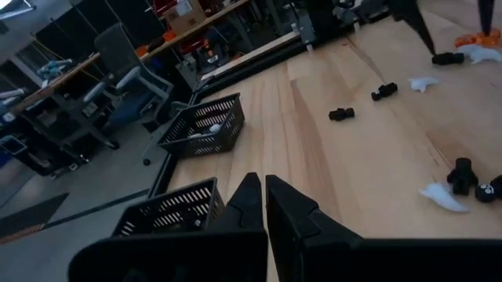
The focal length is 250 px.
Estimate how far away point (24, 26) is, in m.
3.592
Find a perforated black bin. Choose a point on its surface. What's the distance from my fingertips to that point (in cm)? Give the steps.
Where the fingertips would meet: at (276, 187), depth ≈ 11.0 cm
Perforated black bin: at (192, 125), depth ≈ 55.0 cm
Ahead = object depth − fingertip depth = 55.0 − 11.0 = 44.0 cm
Right of the fingertips ≈ -14.0 cm
Down from the fingertips ≈ -5.7 cm
Straight-line distance = √(ahead² + right² + down²) = √(44.0² + (-14.0)² + (-5.7)²) = 46.5 cm
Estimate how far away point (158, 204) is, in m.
0.343
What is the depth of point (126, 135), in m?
3.436
